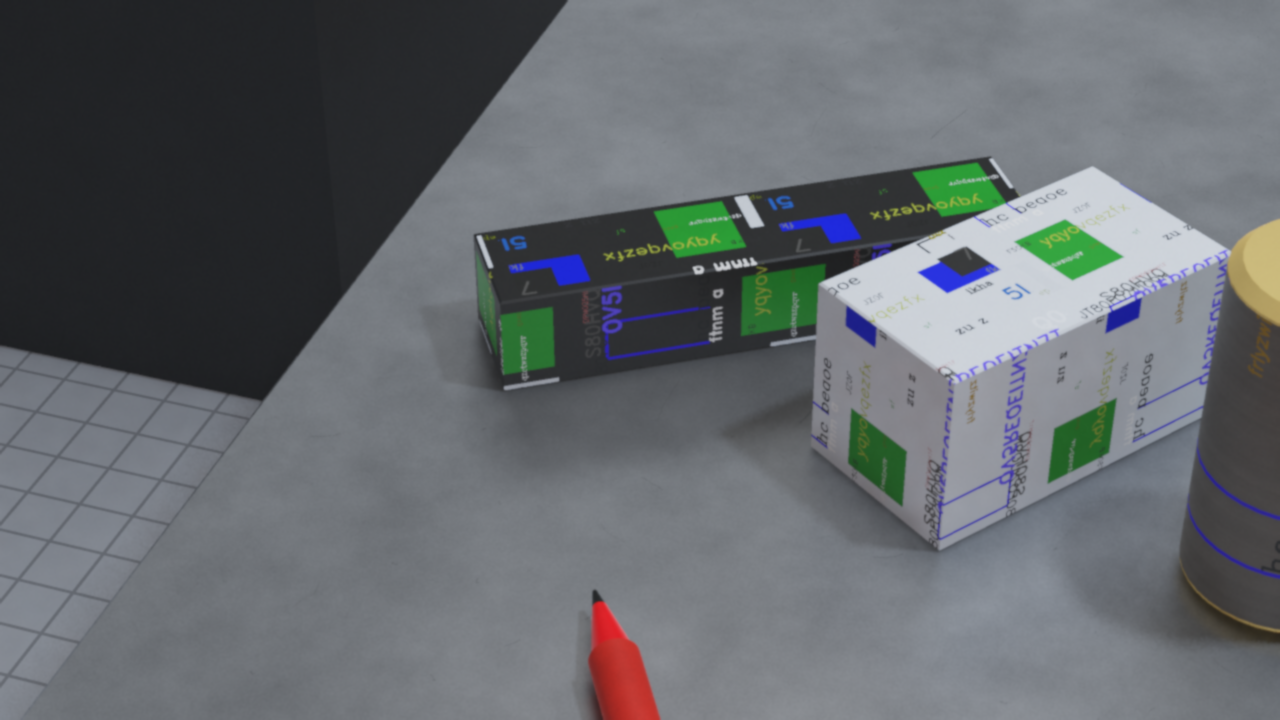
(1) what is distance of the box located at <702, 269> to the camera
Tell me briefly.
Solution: Approximately 86.1 cm.
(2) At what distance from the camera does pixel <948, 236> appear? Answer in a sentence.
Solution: It's 82.0 cm away.
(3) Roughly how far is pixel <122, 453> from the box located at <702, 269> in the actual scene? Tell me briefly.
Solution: Just about 111.6 cm.
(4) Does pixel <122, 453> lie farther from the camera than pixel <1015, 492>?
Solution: yes
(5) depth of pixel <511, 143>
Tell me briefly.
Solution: About 100.6 cm from the camera.
